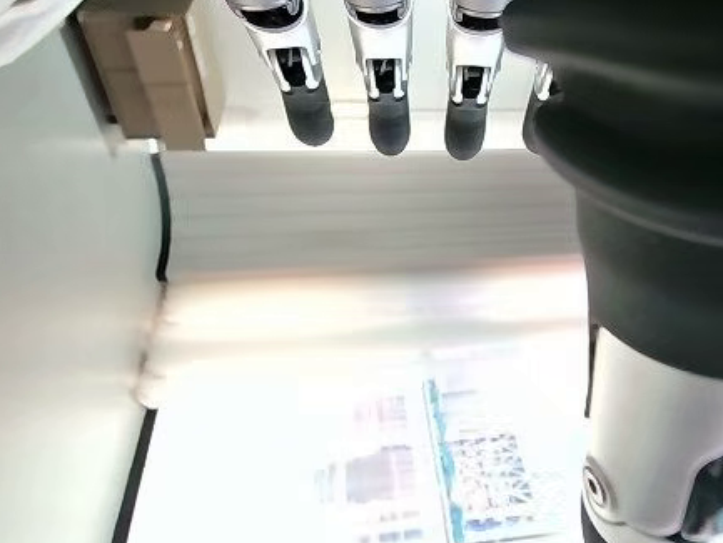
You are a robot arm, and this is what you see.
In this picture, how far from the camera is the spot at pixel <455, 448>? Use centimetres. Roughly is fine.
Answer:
208 centimetres.
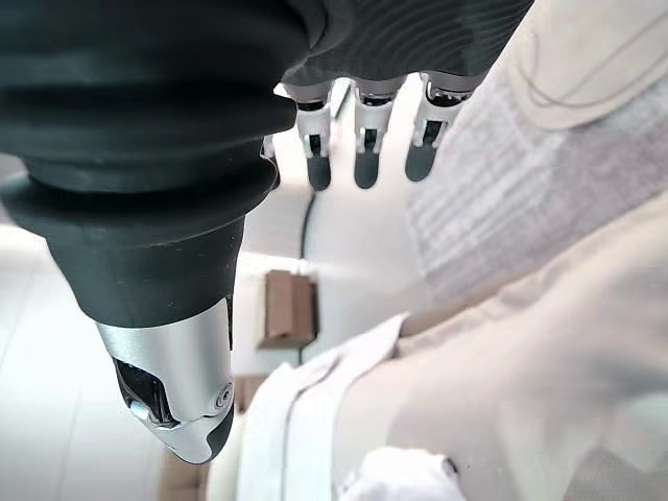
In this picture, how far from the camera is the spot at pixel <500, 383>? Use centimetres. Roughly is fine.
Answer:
37 centimetres.
